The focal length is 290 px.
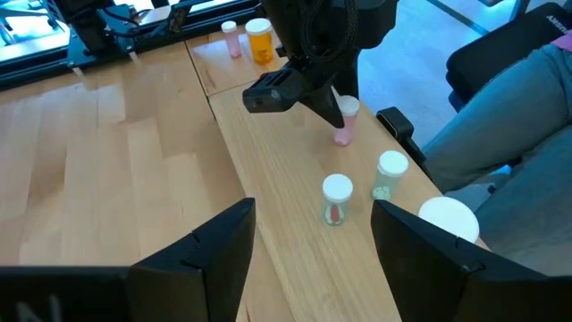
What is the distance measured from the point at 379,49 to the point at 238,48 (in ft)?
5.292

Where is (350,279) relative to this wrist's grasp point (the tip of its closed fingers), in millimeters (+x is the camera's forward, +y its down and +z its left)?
(162, 90, -48)

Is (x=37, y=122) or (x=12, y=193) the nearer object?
(x=12, y=193)

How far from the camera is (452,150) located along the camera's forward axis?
2.393 feet

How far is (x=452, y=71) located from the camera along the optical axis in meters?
0.837

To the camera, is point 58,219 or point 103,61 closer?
point 58,219

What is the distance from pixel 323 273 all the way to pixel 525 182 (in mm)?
580

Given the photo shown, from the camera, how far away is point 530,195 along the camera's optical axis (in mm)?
594

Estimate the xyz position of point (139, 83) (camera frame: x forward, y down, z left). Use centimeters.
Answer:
(54.0, -15.1, 27.9)

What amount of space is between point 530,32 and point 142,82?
1.082 meters

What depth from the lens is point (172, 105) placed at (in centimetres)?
49.8

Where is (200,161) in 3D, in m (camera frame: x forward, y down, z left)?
(0.422, -0.004, 0.128)

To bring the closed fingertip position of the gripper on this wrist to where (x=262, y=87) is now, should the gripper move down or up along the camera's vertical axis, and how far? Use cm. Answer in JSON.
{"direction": "up", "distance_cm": 8.4}

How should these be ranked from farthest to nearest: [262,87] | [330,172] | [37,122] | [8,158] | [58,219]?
[37,122]
[8,158]
[58,219]
[330,172]
[262,87]

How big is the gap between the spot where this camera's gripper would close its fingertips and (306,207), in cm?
21.0

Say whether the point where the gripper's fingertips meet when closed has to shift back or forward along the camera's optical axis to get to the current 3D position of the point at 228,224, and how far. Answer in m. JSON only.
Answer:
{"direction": "back", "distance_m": 0.027}

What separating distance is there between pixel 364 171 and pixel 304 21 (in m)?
0.178

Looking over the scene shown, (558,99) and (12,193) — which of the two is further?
(558,99)

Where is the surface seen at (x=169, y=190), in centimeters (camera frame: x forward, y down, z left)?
(39.6, 3.6, 16.3)

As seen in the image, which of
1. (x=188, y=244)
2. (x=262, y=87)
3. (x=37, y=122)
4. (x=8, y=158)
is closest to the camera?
(x=188, y=244)

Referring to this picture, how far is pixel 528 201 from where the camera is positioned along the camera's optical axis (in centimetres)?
59.7

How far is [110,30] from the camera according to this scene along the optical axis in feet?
1.872

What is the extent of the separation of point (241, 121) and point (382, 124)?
189 millimetres

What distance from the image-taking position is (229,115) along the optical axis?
16.08 inches

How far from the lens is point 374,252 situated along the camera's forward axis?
0.284m

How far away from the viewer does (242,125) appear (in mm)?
395

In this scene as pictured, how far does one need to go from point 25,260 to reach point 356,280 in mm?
392
